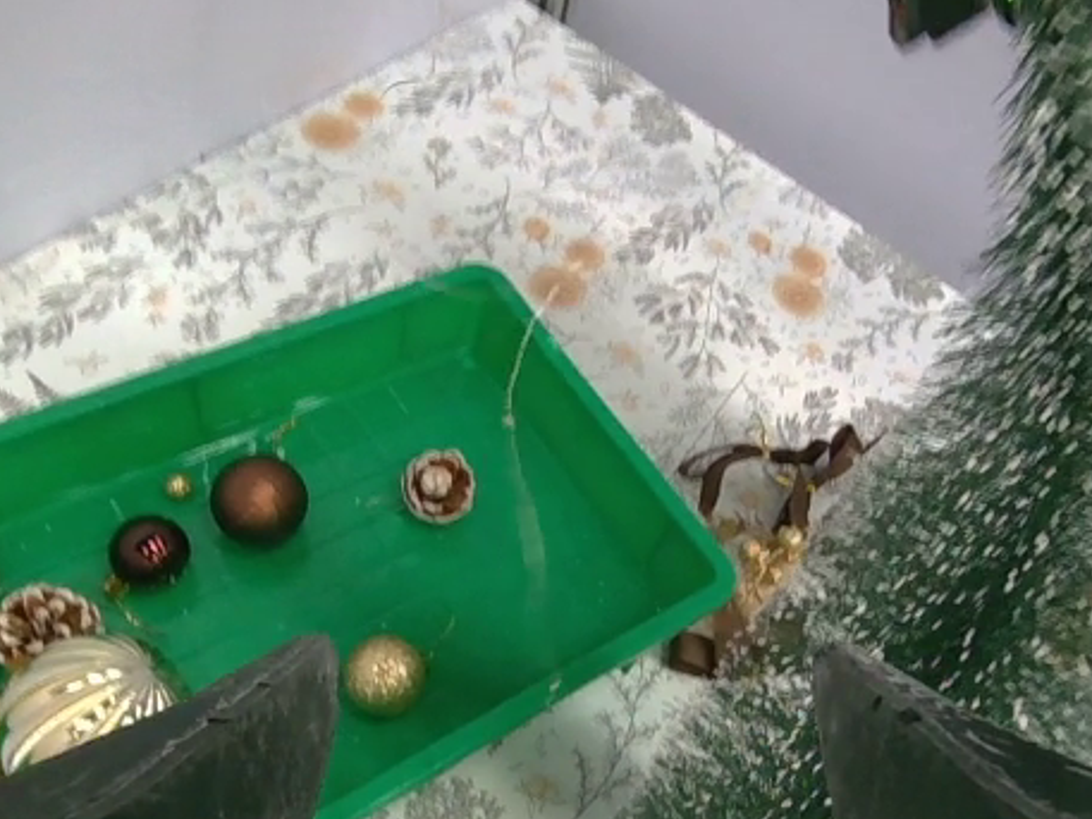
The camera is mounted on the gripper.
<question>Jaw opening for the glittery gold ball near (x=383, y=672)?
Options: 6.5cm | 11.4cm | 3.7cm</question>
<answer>3.7cm</answer>
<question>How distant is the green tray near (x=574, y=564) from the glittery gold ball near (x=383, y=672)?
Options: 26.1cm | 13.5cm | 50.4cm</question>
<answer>13.5cm</answer>
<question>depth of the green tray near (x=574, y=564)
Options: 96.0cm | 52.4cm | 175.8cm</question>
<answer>52.4cm</answer>
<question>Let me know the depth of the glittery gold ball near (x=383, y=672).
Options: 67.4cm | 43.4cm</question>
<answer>43.4cm</answer>
